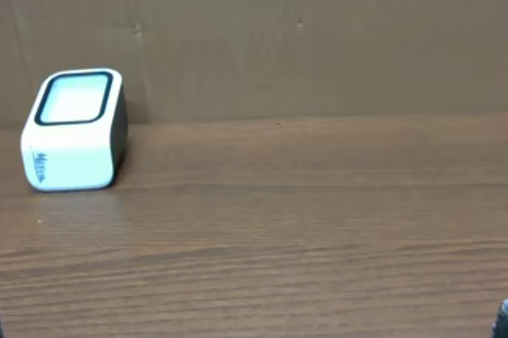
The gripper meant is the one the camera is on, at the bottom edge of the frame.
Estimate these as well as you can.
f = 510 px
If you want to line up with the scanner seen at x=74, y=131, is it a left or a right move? left
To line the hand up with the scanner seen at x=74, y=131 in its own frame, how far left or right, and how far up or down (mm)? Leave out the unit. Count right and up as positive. -168, -126
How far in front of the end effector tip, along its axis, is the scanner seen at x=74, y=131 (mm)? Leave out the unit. 381
